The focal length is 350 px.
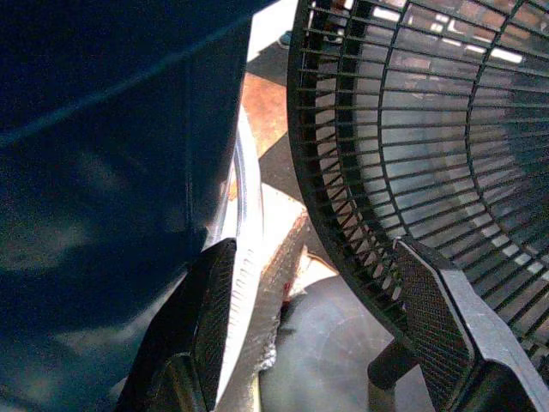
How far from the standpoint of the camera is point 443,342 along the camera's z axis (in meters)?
0.08

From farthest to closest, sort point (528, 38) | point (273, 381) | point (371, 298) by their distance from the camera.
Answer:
point (273, 381) > point (371, 298) > point (528, 38)

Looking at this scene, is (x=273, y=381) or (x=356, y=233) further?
(x=273, y=381)

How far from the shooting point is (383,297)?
241 mm

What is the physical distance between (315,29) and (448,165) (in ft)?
0.38

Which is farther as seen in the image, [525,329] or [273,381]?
[273,381]

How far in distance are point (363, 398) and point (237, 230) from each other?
397mm

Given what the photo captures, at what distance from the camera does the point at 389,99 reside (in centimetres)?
21.3

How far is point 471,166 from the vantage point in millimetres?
209

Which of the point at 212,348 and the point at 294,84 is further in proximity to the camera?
the point at 294,84

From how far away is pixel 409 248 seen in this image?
10.3cm

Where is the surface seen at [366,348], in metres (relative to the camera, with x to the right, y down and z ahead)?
(0.146, 0.225, 0.535)

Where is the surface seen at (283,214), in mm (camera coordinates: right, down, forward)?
(14, 14, 436)

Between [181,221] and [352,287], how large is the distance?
0.18 meters

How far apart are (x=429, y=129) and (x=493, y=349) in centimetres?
17.1

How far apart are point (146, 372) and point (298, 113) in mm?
187

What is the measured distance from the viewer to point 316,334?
54.5 cm

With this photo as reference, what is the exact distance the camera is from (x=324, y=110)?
22.4cm

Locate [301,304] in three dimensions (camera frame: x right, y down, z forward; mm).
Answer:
(49, 170, 583)

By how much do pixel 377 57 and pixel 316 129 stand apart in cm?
5.6

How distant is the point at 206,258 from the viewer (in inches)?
3.66

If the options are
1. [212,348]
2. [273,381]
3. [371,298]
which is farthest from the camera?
[273,381]

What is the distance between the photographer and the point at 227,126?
0.09m
